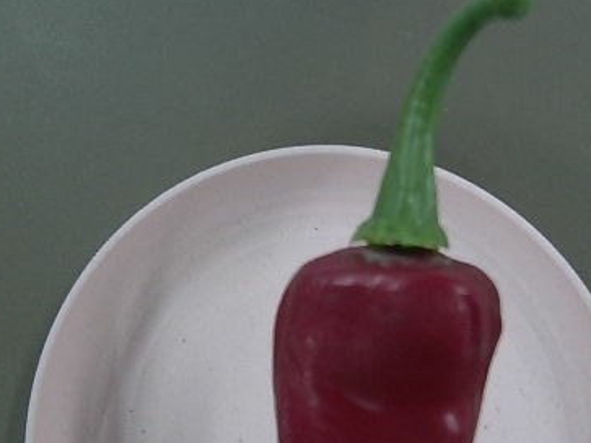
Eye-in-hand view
The estimated depth of the dark red chili pepper at (386, 438) from the camera is 12.6cm.
The 3D distance between the spot at (119, 220) and the dark red chili pepper at (386, 438) comes to 19.2cm.
Measured in 3D, the distance from the spot at (482, 149) to the spot at (297, 196) is 7.1cm.
The spot at (119, 220) has a depth from the camera of 29.5cm.
The spot at (482, 149) appears at a camera distance of 27.5cm.
The camera sees the spot at (399, 36) at a depth of 28.6cm.
